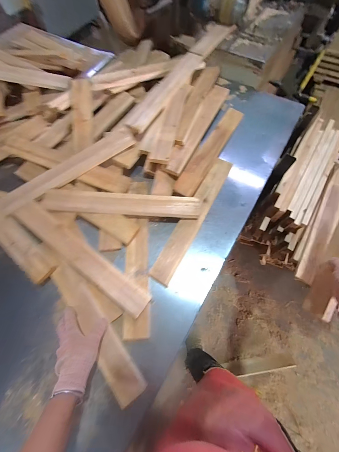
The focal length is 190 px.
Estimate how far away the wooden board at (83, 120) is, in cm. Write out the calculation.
Edges: (79, 78), (83, 149)
True size: about 27.6 cm
Size in pixels = sqrt((83 - 79)^2 + (149 - 78)^2) = 71 px
Depth = focal length * true size / size in pixels = 190 * 27.6 / 71 = 73.9 cm
